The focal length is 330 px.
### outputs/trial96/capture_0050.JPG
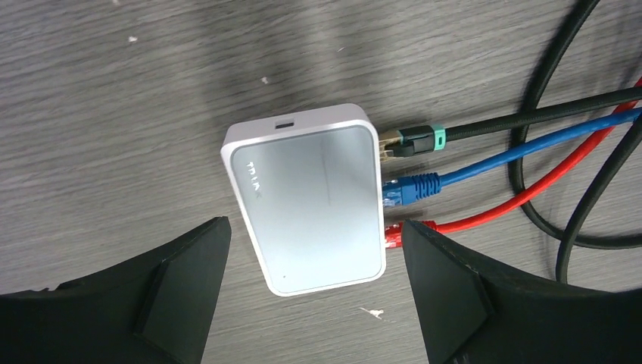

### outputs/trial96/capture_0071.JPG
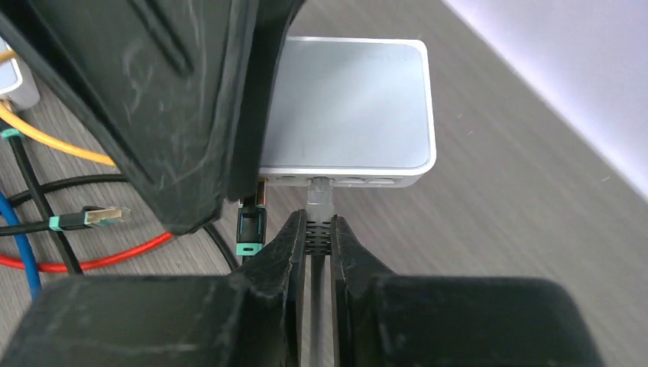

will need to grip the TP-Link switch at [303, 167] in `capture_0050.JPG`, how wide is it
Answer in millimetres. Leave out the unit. 69
